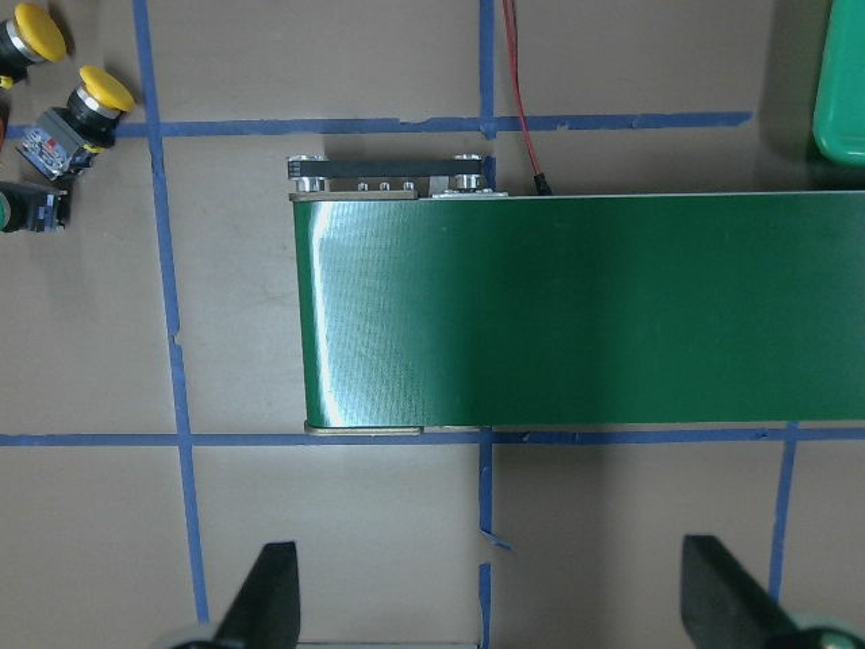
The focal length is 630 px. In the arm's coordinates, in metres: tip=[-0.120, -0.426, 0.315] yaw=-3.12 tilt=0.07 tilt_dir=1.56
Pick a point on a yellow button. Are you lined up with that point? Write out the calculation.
Yellow button: at (106, 91)
Going straight down, the gripper lands at: (459, 347)
Offset right in the picture ≈ -0.230 m
Offset up in the picture ≈ 0.170 m
Picture right, in the arm's axes = (cos(yaw), sin(yaw)) = (cos(-3.12), sin(-3.12)) = (-1.000, -0.022)
Picture up, in the arm's axes = (-sin(yaw), cos(yaw)) = (0.022, -1.000)
Move = offset right × picture right + offset up × picture up = -0.230 × (-1.000, -0.022) + 0.170 × (0.022, -1.000) = (0.234, -0.165) m
Goal = tip + move = (-0.120, -0.426) + (0.234, -0.165) = (0.114, -0.591) m
Distance to move = √(0.234² + (-0.165)²) = 0.286 m
Lined up (within 0.02 m)? 0.286 ≥ 0.02, so no
